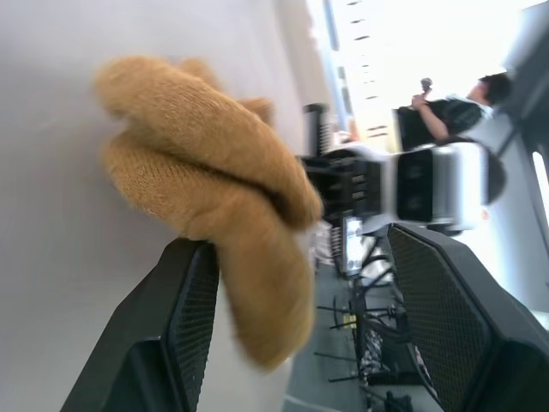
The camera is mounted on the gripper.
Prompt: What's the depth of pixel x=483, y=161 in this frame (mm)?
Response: Its depth is about 175 mm.

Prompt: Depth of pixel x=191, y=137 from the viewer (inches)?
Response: The depth is 3.0 in.

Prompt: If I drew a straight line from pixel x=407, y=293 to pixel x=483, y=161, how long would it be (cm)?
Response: Around 12.1 cm, point to point.

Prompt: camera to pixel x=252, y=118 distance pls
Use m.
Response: The camera is 0.083 m from pixel x=252, y=118.

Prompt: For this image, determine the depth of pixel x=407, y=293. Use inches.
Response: About 3.6 in from the camera.

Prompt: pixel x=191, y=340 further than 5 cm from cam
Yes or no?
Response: Yes

